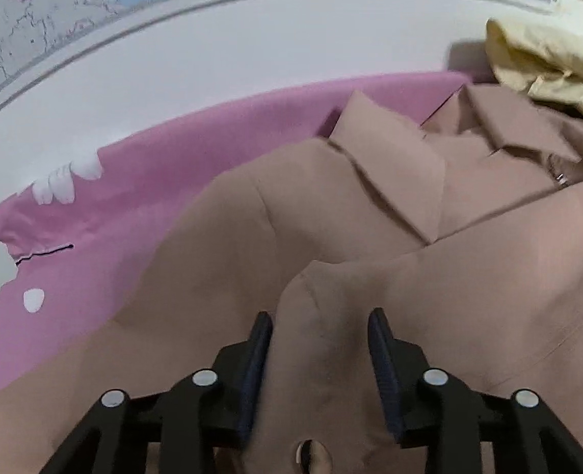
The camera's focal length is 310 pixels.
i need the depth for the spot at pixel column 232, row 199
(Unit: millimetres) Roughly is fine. Close to 170 mm.
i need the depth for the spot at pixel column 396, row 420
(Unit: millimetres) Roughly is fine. Close to 66 mm.
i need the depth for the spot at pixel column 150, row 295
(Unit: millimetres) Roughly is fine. Close to 153 mm.
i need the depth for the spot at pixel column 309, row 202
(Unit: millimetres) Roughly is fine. Close to 173 mm.
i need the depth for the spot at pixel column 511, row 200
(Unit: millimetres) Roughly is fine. Close to 183 mm.
